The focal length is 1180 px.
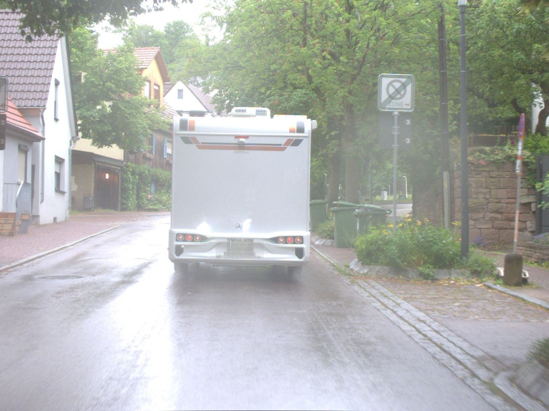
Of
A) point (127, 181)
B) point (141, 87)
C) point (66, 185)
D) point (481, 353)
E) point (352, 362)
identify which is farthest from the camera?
point (127, 181)

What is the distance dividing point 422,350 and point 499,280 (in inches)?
337

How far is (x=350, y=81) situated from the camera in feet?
102

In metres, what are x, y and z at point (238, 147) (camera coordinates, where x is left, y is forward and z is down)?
(0.56, 18.17, -0.90)

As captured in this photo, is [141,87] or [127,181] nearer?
[141,87]

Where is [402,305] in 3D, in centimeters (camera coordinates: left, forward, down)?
(-169, 1554, 132)

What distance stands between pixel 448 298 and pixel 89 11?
710cm

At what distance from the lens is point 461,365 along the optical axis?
1018 centimetres

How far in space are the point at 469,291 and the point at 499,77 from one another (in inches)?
638

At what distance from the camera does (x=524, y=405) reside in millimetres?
8290

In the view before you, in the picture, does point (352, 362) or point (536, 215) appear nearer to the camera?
point (352, 362)

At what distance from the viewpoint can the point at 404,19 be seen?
2870 centimetres

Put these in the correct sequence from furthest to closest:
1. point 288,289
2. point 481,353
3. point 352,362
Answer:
point 288,289, point 481,353, point 352,362

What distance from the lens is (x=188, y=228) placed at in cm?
1816

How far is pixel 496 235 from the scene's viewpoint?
29.5m

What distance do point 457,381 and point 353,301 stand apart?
6645 mm

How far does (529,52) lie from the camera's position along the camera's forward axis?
2925 centimetres

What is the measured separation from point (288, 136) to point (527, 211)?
12915 mm

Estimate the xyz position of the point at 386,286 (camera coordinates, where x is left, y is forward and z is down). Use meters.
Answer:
(-1.75, 18.42, 1.25)

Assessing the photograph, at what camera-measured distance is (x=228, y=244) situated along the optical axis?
59.4 ft

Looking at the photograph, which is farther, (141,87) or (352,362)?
(141,87)

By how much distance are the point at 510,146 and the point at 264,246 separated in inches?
687

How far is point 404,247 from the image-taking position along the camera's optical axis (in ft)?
64.4
